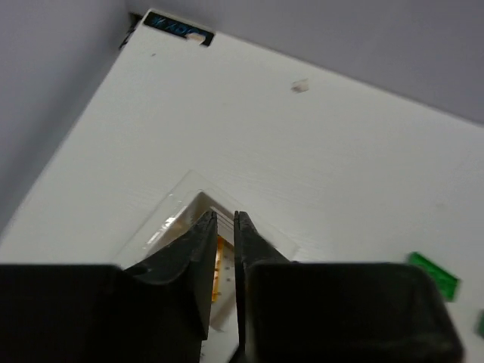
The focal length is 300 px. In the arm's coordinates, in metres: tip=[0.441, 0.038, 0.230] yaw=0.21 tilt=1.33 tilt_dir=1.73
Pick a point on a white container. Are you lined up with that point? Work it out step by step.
White container: pixel (180, 206)
Going straight down, the gripper lands at: (197, 275)
Gap right in the image ≈ -0.024 m
Gap up in the image ≈ 0.034 m
Image right, in the arm's axes = (cos(yaw), sin(yaw)) = (cos(0.21), sin(0.21)) = (0.978, 0.208)
Image up, in the arm's axes = (-sin(yaw), cos(yaw)) = (-0.208, 0.978)
Move = gap right × image right + gap up × image up = -0.024 × (0.978, 0.208) + 0.034 × (-0.208, 0.978) = (-0.031, 0.028) m
New position = tip + move = (0.441, 0.038) + (-0.031, 0.028) = (0.410, 0.066) m
Length of the move = √((-0.031)² + 0.028²) = 0.042 m
Lined up (within 0.02 m)? 0.042 ≥ 0.02, so no
